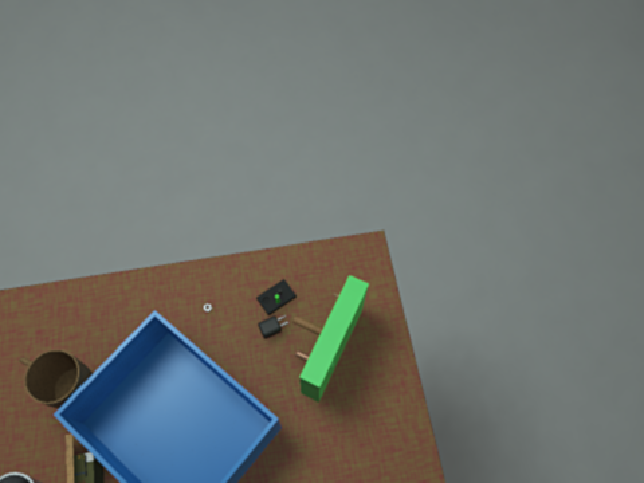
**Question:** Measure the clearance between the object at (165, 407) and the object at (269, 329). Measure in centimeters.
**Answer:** 10 centimetres

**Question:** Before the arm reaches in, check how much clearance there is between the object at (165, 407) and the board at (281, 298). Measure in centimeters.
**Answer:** 14 centimetres

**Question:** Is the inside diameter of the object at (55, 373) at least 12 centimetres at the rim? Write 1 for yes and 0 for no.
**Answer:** 0

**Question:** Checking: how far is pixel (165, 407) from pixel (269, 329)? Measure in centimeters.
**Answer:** 23 centimetres

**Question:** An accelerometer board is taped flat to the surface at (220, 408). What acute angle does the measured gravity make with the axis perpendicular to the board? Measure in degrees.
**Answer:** 0°

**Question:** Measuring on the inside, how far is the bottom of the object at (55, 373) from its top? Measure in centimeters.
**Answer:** 11 centimetres

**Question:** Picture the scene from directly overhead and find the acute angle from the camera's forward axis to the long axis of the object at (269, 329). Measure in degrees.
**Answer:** 62°

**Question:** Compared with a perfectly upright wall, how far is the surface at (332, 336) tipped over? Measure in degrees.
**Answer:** 90°

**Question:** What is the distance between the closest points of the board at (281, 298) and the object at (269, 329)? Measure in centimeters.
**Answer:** 1 centimetre

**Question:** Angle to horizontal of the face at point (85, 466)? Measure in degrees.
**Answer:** 0°

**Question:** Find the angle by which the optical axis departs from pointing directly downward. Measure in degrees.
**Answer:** 24°

